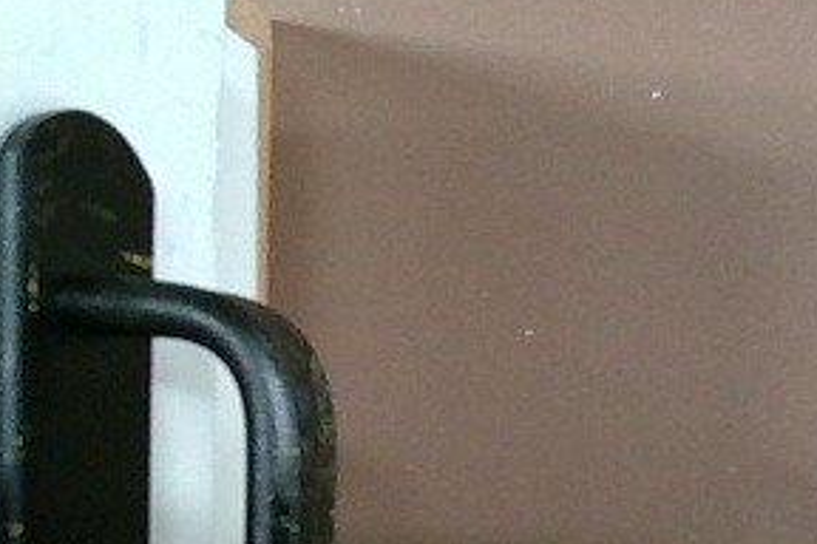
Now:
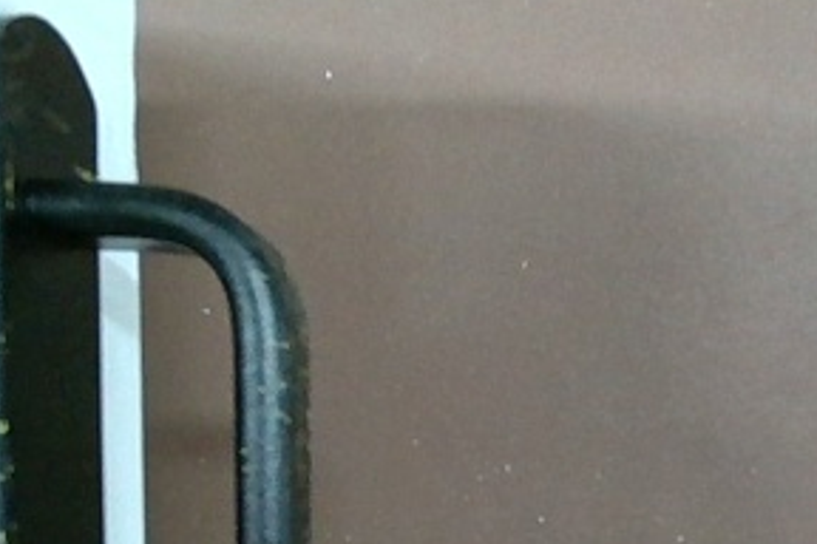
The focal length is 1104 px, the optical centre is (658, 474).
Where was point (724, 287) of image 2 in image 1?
out of view
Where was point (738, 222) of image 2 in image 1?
out of view
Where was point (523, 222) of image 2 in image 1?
out of view
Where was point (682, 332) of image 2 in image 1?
out of view
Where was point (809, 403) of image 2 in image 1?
out of view
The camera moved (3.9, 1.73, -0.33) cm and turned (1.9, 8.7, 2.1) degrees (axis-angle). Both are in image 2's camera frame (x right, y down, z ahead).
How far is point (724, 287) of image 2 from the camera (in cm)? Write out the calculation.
Same point in image 1: out of view, so can't triangulate
Estimated depth ~ 28.8 cm
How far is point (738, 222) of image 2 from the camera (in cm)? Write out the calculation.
Same point in image 1: out of view, so can't triangulate
Estimated depth ~ 28.8 cm
